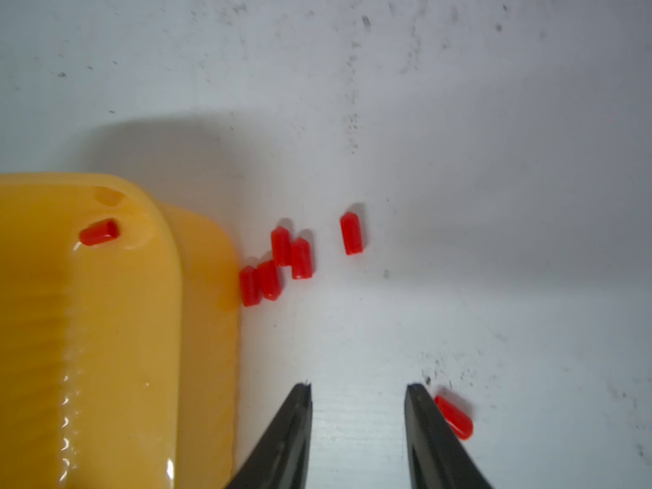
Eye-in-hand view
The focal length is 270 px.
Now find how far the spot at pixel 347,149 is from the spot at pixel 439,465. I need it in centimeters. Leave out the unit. 15.7
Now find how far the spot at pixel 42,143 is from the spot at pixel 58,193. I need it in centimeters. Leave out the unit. 11.3
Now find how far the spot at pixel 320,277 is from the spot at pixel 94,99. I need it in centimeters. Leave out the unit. 22.1
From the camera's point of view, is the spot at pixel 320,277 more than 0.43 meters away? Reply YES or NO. NO
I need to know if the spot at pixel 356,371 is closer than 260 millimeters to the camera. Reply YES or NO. YES
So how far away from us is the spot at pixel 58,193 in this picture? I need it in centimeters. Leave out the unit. 17.1
